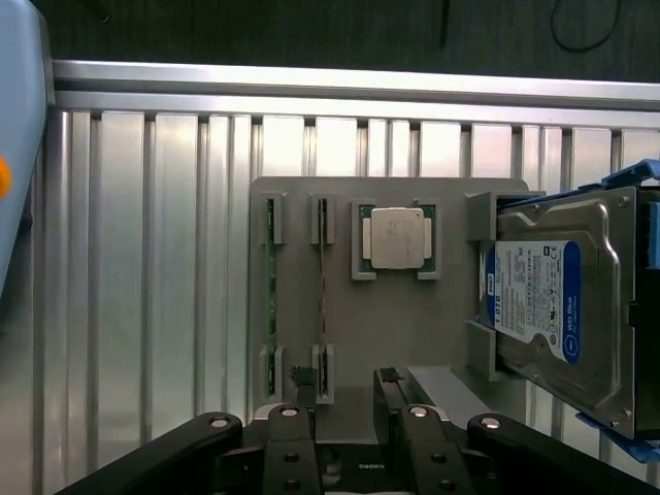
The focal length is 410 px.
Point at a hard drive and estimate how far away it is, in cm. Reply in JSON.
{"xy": [569, 277], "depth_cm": 19.3}
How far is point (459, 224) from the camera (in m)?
0.304
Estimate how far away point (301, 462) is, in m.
0.082
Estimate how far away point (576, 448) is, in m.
0.319
